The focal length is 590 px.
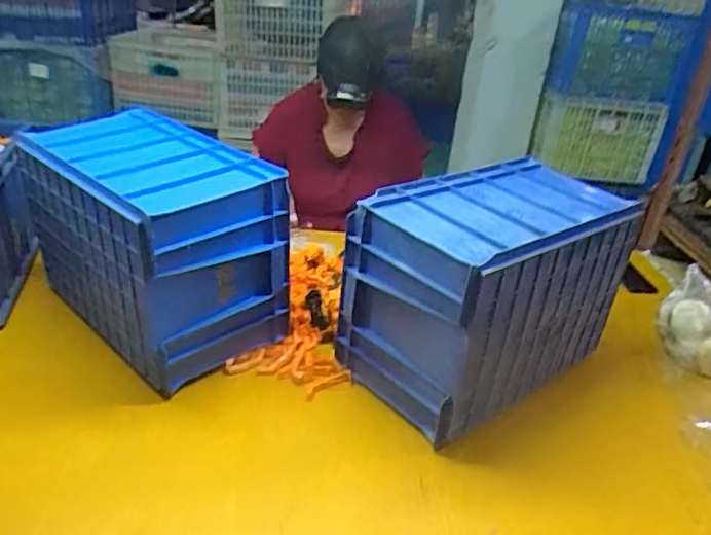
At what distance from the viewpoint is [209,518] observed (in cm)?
80.6

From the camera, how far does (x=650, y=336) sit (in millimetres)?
1421

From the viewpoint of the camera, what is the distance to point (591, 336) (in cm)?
119.1

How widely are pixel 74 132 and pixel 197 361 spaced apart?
56.1 cm

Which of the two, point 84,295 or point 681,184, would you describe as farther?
point 681,184

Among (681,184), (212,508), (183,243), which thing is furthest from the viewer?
(681,184)

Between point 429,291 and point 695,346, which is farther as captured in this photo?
point 695,346

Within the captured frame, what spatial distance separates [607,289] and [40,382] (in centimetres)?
107.6

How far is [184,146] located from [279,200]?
26.2 cm

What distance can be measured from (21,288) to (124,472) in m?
0.658

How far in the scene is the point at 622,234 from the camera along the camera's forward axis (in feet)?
3.397

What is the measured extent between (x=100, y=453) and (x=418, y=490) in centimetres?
50.5

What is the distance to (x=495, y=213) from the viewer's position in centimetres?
101.3

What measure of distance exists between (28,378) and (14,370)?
1.18 inches

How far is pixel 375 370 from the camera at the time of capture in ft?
3.381

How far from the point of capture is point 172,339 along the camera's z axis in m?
0.983

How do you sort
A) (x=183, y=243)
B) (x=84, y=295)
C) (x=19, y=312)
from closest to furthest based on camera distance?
1. (x=183, y=243)
2. (x=84, y=295)
3. (x=19, y=312)

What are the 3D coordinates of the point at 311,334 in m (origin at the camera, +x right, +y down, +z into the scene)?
(-0.086, 0.132, 1.151)

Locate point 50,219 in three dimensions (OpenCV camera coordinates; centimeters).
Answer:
(-58.7, -9.2, 113.3)

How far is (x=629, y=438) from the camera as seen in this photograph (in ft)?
3.237

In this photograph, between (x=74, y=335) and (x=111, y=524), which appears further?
(x=74, y=335)

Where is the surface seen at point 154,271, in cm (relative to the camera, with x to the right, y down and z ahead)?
(-30.8, 0.6, 90.0)
